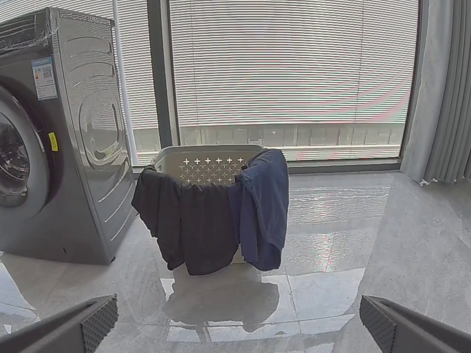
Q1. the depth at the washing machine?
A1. 23.0 inches.

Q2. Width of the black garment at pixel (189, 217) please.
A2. 11.7 inches.

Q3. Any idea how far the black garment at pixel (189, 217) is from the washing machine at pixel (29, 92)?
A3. 22.6 inches.

